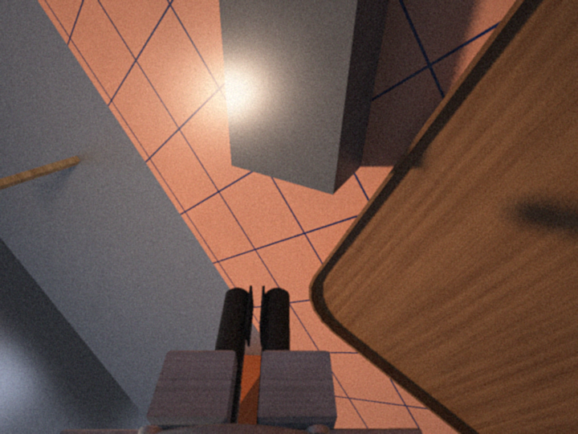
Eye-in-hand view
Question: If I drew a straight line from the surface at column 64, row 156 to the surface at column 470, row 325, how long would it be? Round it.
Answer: 208 centimetres

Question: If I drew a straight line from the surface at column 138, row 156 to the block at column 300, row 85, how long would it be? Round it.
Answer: 140 centimetres

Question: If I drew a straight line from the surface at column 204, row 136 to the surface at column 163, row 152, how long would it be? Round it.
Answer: 5 centimetres

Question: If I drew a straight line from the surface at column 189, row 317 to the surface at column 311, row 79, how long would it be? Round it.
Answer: 193 centimetres

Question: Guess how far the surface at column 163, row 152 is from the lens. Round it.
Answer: 25 centimetres

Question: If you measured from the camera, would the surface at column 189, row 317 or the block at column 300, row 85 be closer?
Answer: the block at column 300, row 85

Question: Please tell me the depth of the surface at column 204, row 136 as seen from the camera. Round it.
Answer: 22 centimetres

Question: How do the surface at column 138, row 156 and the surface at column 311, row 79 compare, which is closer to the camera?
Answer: the surface at column 311, row 79

